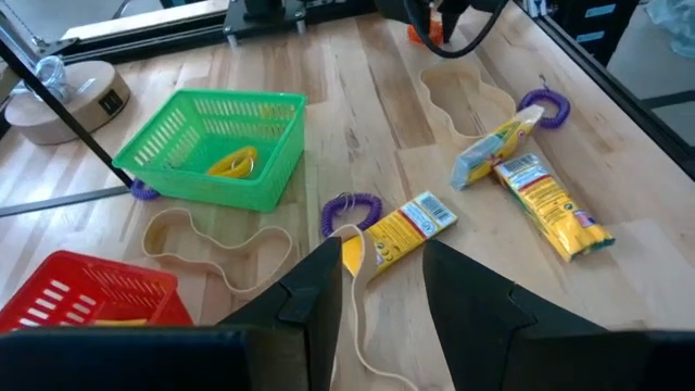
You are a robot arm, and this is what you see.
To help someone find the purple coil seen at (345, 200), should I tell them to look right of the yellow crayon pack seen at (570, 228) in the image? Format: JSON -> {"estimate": "no"}
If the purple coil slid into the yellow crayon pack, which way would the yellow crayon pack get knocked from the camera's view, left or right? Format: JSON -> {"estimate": "right"}
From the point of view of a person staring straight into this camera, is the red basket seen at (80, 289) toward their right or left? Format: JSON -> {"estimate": "right"}
